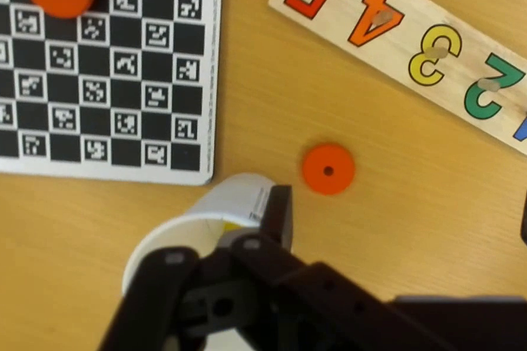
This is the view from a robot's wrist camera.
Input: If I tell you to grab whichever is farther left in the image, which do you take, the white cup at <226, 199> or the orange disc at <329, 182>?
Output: the white cup
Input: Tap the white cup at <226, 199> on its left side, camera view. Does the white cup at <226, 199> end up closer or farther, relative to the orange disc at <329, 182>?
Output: closer
